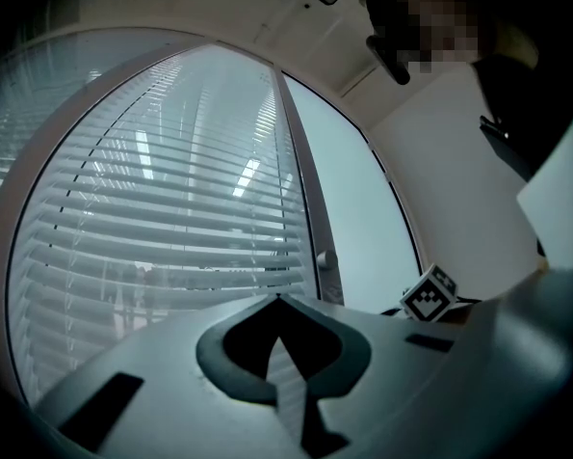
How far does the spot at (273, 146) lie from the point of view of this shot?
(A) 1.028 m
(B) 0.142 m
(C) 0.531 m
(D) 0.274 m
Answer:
(D) 0.274 m
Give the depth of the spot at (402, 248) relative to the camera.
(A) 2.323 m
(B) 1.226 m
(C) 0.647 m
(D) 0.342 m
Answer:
(C) 0.647 m
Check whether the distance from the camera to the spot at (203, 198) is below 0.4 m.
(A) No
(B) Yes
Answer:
(B) Yes
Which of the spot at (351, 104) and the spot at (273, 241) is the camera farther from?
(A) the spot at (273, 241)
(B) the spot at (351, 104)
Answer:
(B) the spot at (351, 104)
